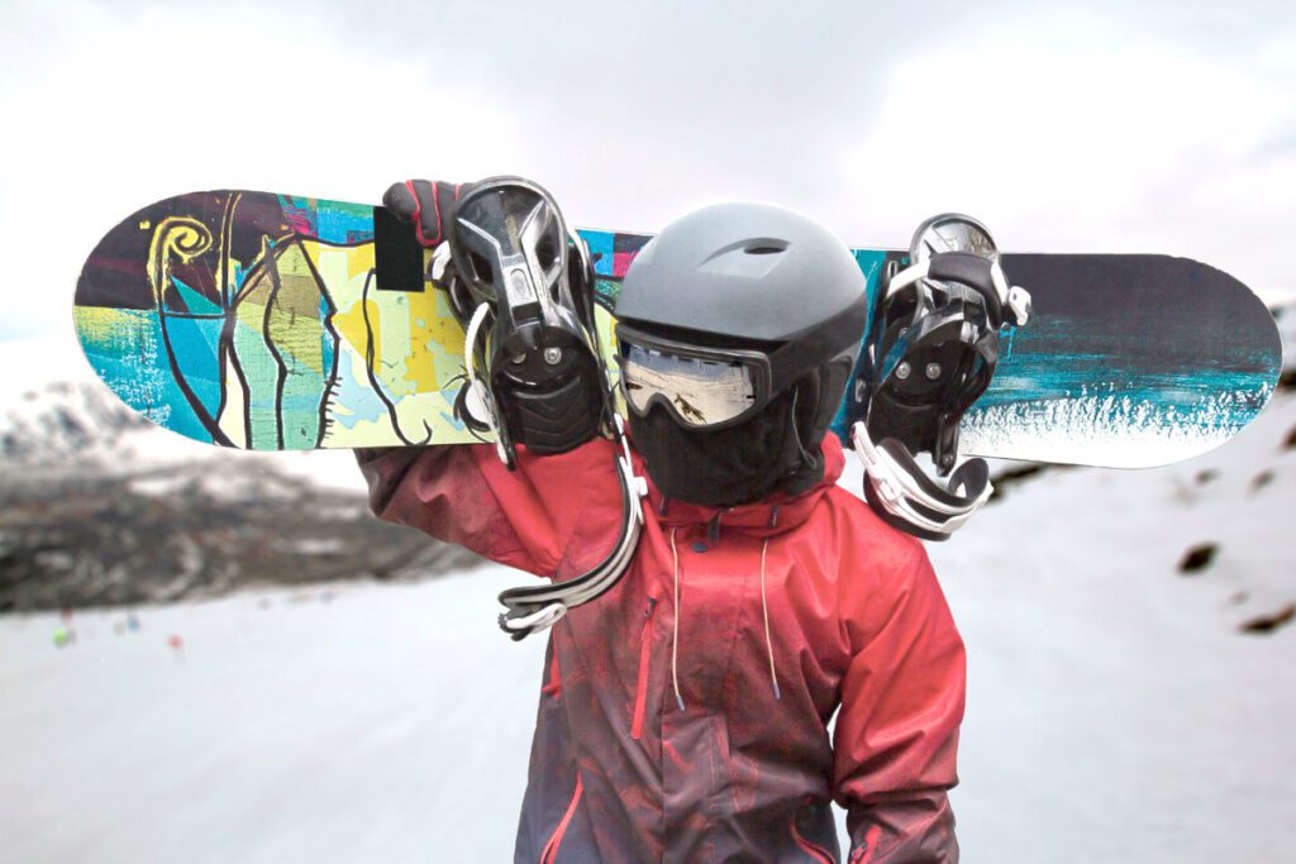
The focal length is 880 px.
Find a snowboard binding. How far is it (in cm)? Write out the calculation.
Position in the image: (533, 361)
Opposite edges: (498, 177), (584, 601)
Size in the image = sqrt((584 - 498)^2 + (601 - 177)^2) = 433 px
Physical size: about 48.8 cm
Depth = focal length * physical size / size in the image = 880 * 48.8 / 433 = 99.2 cm
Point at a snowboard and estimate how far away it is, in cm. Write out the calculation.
Position in the image: (391, 335)
Opposite edges: (74, 318), (1272, 372)
Size in the image = sqrt((1272 - 74)^2 + (372 - 318)^2) = 1199 px
Physical size: about 157.0 cm
Depth = focal length * physical size / size in the image = 880 * 157.0 / 1199 = 115.2 cm
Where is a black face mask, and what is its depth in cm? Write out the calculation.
Position in the image: (729, 456)
Opposite edges: (643, 456), (820, 456)
Size in the image = 820 - 643 = 177 px
Physical size: about 19.2 cm
Depth = focal length * physical size / size in the image = 880 * 19.2 / 177 = 95.5 cm
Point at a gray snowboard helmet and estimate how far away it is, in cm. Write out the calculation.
Position in the image: (738, 348)
Opposite edges: (704, 501), (768, 206)
Size in the image = sqrt((768 - 704)^2 + (501 - 206)^2) = 302 px
Physical size: about 31.8 cm
Depth = focal length * physical size / size in the image = 880 * 31.8 / 302 = 92.7 cm
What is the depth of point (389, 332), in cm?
117.1
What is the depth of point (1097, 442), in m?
1.283
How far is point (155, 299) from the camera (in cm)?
108.7
